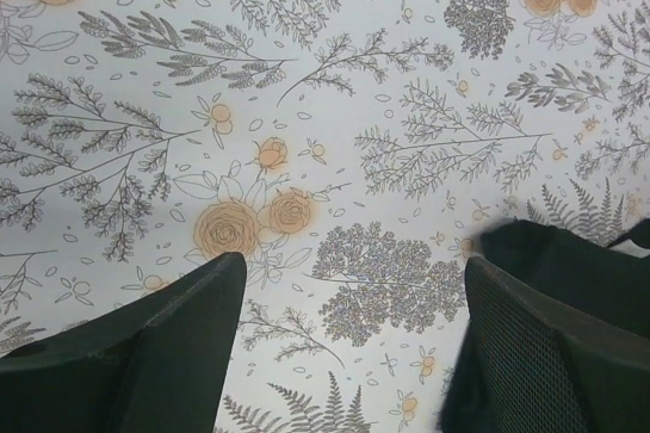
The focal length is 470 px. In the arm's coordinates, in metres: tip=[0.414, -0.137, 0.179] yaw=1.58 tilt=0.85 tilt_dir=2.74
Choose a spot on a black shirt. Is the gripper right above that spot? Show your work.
Black shirt: pixel (604, 283)
Where the gripper would land: (250, 209)
Error right in the picture ≈ 0.261 m
Error up in the picture ≈ -0.062 m
Picture right, in the arm's axes = (cos(yaw), sin(yaw)) = (cos(1.58), sin(1.58)) = (-0.009, 1.000)
Picture up, in the arm's axes = (-sin(yaw), cos(yaw)) = (-1.000, -0.009)
Move = error right × picture right + error up × picture up = 0.261 × (-0.009, 1.000) + (-0.062) × (-1.000, -0.009) = (0.060, 0.262) m
Target = tip + move = (0.414, -0.137) + (0.060, 0.262) = (0.474, 0.125) m
Distance to move = √(0.060² + 0.262²) = 0.269 m
Lined up (within 0.02 m)? 0.269 ≥ 0.02, so no
